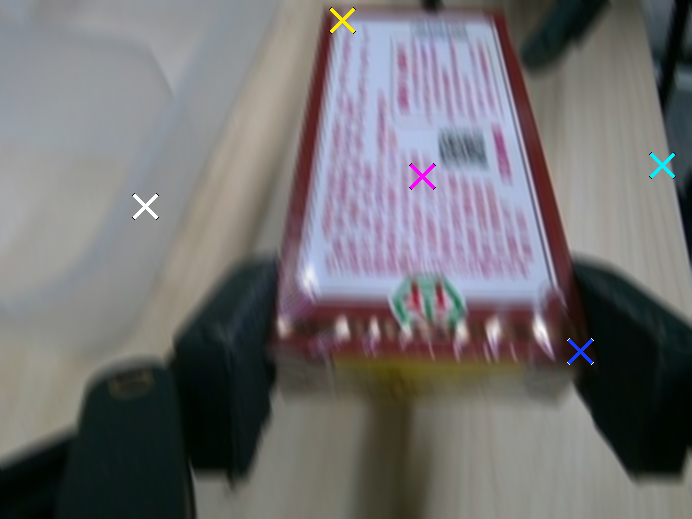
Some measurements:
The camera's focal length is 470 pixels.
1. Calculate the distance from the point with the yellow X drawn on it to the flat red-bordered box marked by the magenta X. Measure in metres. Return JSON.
{"result_m": 0.074}
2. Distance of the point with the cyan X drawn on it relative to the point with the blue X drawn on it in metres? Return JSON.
{"result_m": 0.183}
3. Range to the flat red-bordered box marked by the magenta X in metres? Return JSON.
{"result_m": 0.089}
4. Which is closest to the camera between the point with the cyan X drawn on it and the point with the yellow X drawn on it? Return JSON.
{"result": "point with the yellow X drawn on it"}
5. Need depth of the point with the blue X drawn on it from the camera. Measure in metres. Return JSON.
{"result_m": 0.071}
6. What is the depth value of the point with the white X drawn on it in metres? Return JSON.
{"result_m": 0.192}
